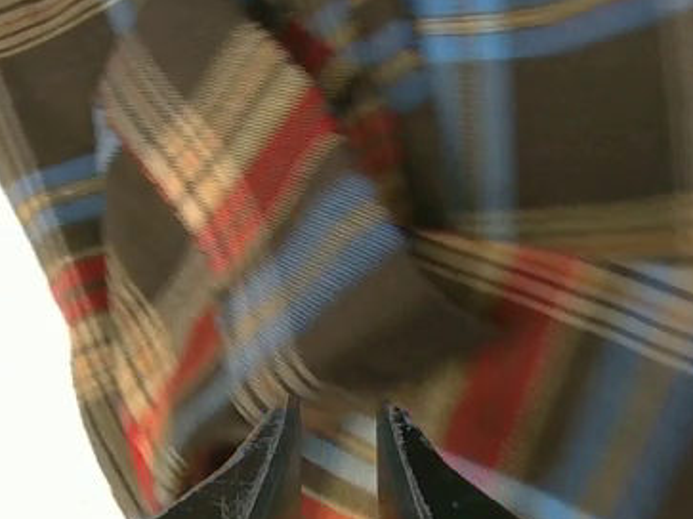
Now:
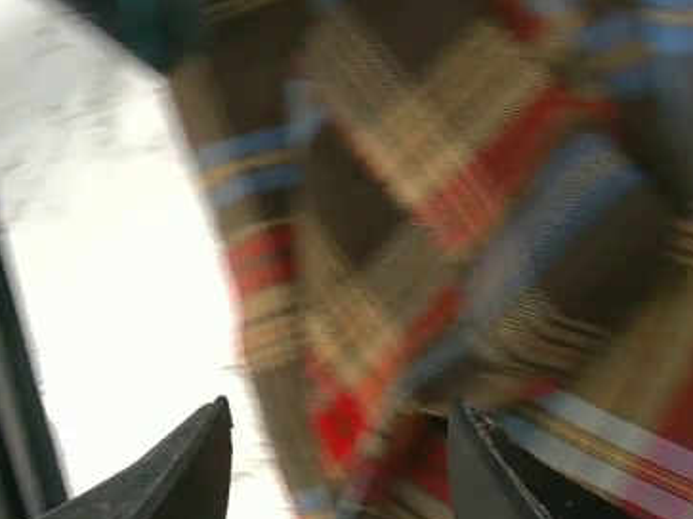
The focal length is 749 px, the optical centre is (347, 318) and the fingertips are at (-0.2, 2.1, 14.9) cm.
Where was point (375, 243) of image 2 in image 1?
[171, 266]
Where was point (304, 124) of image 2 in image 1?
[106, 153]
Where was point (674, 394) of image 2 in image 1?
[452, 407]
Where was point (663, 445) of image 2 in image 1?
[447, 457]
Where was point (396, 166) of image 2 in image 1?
[182, 193]
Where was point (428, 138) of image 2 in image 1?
[207, 167]
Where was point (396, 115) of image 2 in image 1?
[179, 145]
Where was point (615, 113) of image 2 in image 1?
[393, 126]
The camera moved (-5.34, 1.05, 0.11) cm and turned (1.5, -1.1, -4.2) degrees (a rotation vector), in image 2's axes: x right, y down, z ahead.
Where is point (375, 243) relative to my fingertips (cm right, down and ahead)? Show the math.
Match in image 1: (171, 266)
Lens distortion: small
With the camera's turn undone = (171, 266) rotated by (-1.5, 1.1, 4.2) degrees = (190, 274)
Disparity in x = 190 - 375 = -185 px
Pixels from centre = 190 - 347 = -157 px
Depth = (focal length × move right - pixels from centre × move ahead) / disparity = (749 × (-5.34) - (-157) × 0.11) / (-185) = (-3999.66 - (-17.27)) / (-185) = -3982.39 / (-185) = 21.5 cm
Right of the camera = (x - centre x) × depth / focal length = (375 - 347) × 21.5 / 749 = 0.8 cm
Down from the camera = (y - centre y) × depth / focal length = (243 - 318) × 21.5 / 749 = -2.2 cm
From the fingertips = (right, down, depth) - fingertips = (0.8, -2.2, 21.5) - (-0.2, 2.1, 14.9) = (1.0, -4.3, 6.6) cm
Between the fingers? no
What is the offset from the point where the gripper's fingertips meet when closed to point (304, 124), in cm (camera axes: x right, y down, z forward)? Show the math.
Match in image 1: (106, 153)
Lens distortion: small
With the camera's turn undone = (106, 153) rotated by (-1.5, 1.1, 4.2) degrees = (135, 158)
Disparity in x = 135 - 304 = -169 px
Pixels from centre = 135 - 347 = -212 px
Depth = (focal length × move right - pixels from centre × move ahead) / disparity = (749 × (-5.34) - (-212) × 0.11) / (-169) = (-3999.66 - (-23.32)) / (-169) = -3976.34 / (-169) = 23.5 cm
Right of the camera = (x - centre x) × depth / focal length = (304 - 347) × 23.5 / 749 = -1.3 cm
Down from the camera = (y - centre y) × depth / focal length = (124 - 318) × 23.5 / 749 = -6.1 cm
From the fingertips = (right, down, depth) - fingertips = (-1.3, -6.1, 23.5) - (-0.2, 2.1, 14.9) = (-1.1, -8.2, 8.6) cm
Between the fingers? no
